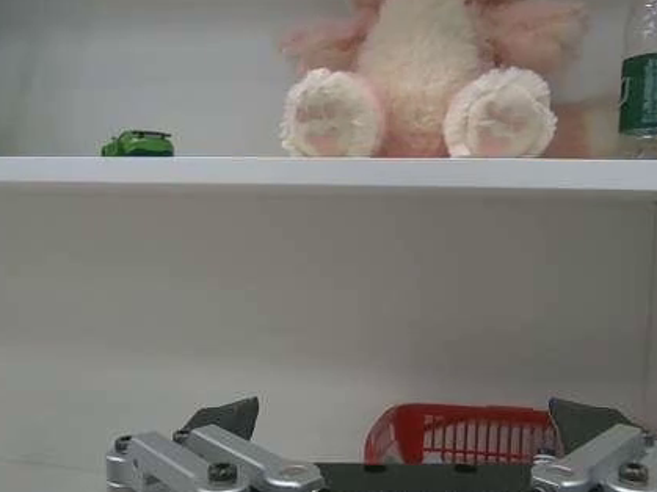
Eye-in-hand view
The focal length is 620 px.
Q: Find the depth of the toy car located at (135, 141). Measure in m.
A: About 0.468 m
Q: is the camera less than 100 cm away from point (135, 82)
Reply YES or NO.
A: YES
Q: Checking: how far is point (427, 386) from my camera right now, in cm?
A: About 63.3 cm
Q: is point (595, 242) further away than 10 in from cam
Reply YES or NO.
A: YES
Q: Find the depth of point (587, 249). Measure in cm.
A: About 58.8 cm
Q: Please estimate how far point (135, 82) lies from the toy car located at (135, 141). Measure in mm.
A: About 264 mm
